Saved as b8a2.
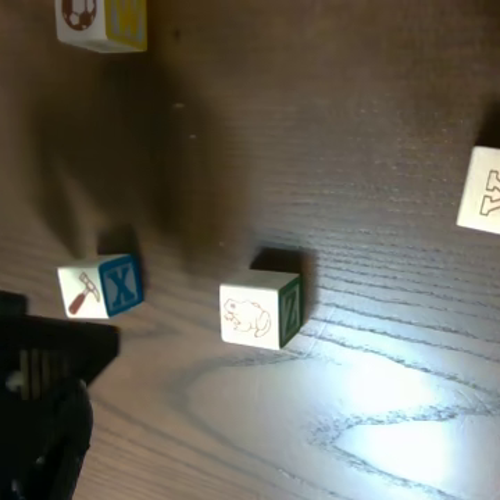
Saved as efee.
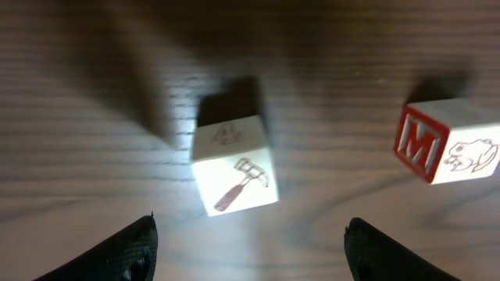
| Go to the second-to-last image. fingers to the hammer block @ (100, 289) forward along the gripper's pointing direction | 5.2 inches |
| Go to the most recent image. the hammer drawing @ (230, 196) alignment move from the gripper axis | 0.3 inches to the left, 0.3 inches up |
